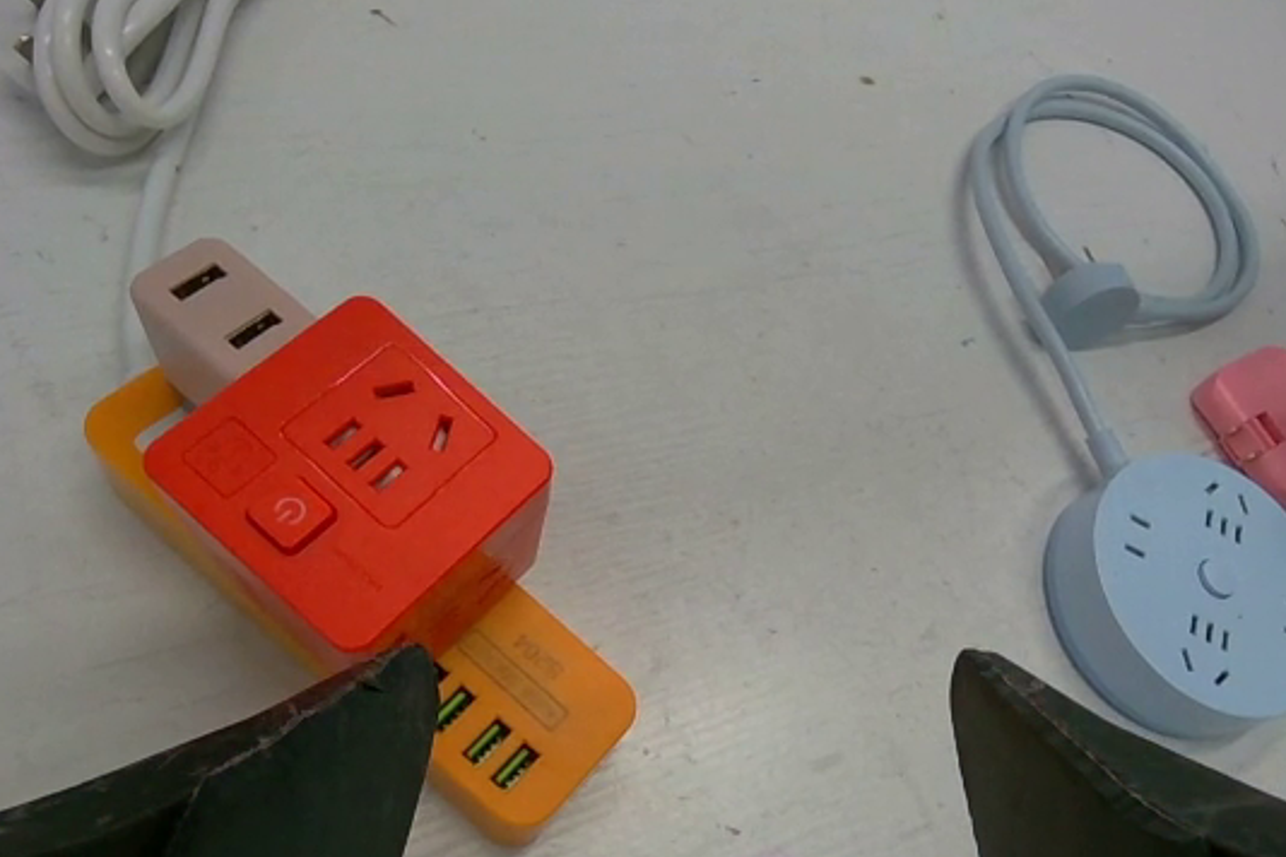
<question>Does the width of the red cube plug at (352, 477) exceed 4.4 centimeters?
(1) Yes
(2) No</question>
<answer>(1)</answer>
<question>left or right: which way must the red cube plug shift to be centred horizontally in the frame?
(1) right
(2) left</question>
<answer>(1)</answer>
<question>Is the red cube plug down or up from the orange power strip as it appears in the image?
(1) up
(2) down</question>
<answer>(1)</answer>
